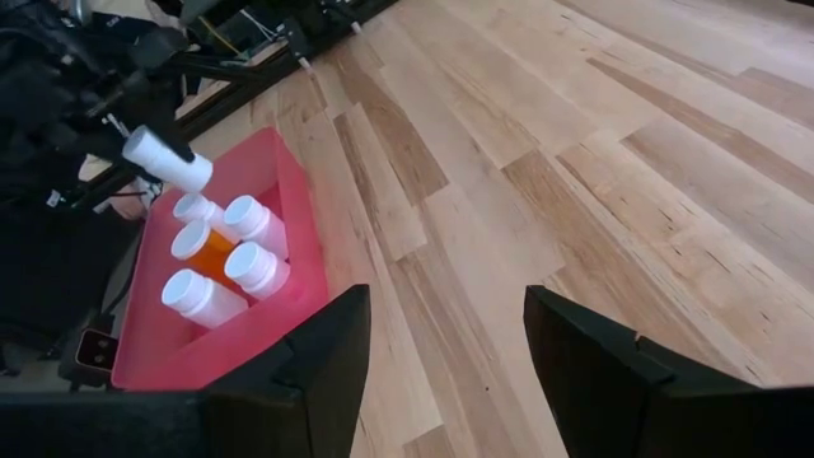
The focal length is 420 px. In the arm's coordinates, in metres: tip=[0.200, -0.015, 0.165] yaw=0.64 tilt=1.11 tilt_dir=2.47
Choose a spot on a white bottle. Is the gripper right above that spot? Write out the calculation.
White bottle: pixel (207, 304)
Going straight down, the gripper lands at: (577, 442)
Offset right in the image ≈ -0.281 m
Offset up in the image ≈ 0.130 m
Image right, in the arm's axes = (cos(yaw), sin(yaw)) = (cos(0.64), sin(0.64)) = (0.802, 0.597)
Image up, in the arm's axes = (-sin(yaw), cos(yaw)) = (-0.597, 0.802)
Move = offset right × image right + offset up × image up = -0.281 × (0.802, 0.597) + 0.130 × (-0.597, 0.802) = (-0.303, -0.063) m
Target = tip + move = (0.200, -0.015) + (-0.303, -0.063) = (-0.103, -0.078) m
Length of the move = √((-0.303)² + (-0.063)²) = 0.309 m
Lined up (within 0.02 m)? 0.309 ≥ 0.02, so no
